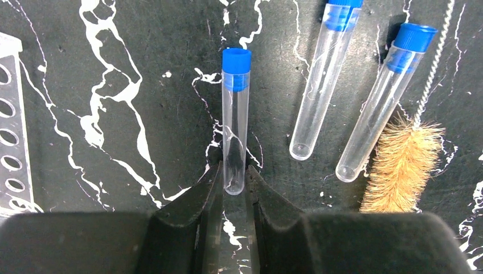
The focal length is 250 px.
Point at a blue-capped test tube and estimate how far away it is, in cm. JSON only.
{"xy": [411, 43], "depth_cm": 9.9}
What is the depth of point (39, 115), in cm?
13.2
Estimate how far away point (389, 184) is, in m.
0.131
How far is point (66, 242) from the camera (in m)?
0.031
